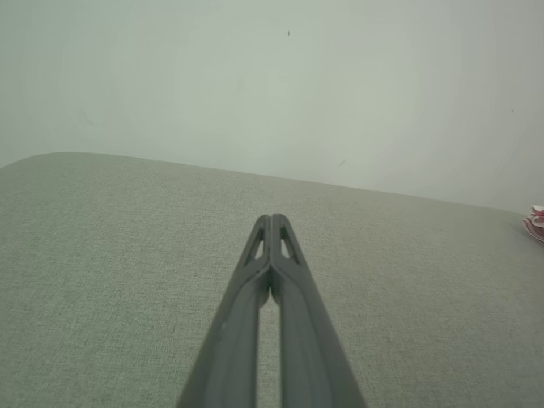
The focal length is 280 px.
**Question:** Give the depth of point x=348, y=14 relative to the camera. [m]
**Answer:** About 0.543 m

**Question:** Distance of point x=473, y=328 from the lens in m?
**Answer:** About 0.256 m

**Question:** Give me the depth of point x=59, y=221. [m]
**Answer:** About 0.285 m

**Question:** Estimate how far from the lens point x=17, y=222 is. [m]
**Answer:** About 0.275 m

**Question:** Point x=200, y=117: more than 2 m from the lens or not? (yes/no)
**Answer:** No

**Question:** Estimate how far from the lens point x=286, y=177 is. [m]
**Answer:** About 0.688 m

